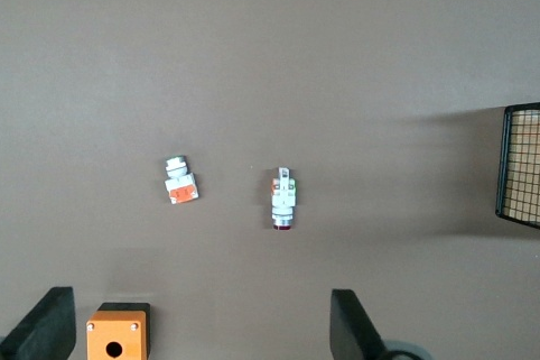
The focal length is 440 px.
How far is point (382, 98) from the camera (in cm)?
61.2
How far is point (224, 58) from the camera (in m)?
0.612
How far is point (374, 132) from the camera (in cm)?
61.4
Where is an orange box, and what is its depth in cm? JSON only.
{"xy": [118, 330], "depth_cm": 56.5}
